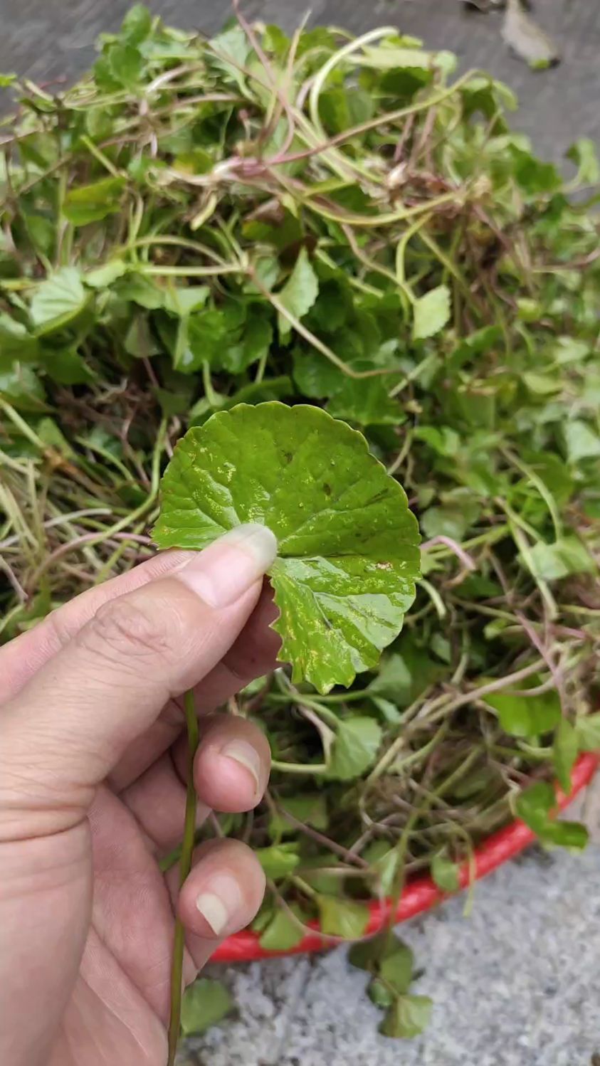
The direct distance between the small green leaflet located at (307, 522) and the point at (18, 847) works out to 7.3 centimetres.
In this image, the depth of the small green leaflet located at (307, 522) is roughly 19.9 centimetres.
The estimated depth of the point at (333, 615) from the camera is 19.8 centimetres.
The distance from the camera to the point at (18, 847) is 19.5 centimetres.
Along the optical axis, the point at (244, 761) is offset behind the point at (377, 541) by 3.9 centimetres.
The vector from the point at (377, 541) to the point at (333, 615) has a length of 1.5 centimetres.
